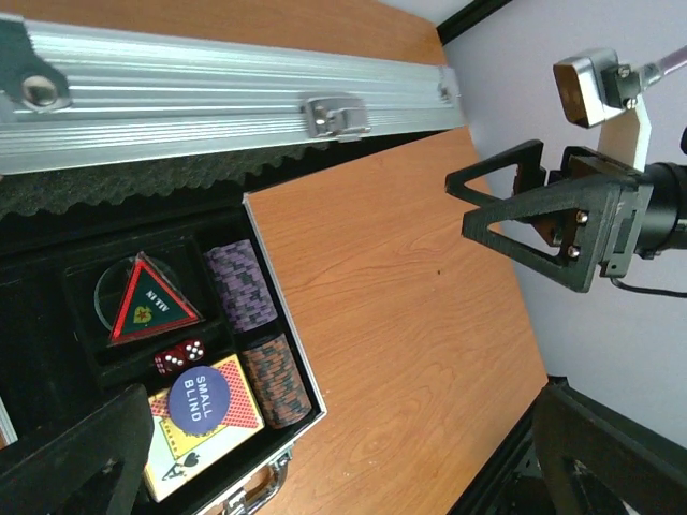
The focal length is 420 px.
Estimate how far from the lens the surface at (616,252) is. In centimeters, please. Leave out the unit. 24.8
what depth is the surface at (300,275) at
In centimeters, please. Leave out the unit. 43.0
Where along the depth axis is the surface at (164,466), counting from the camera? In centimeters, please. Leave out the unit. 28.0
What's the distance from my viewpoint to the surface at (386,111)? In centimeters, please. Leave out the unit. 17.1
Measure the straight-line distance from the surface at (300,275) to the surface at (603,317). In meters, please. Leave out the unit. 0.619
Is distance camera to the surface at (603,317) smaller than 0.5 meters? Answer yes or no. no
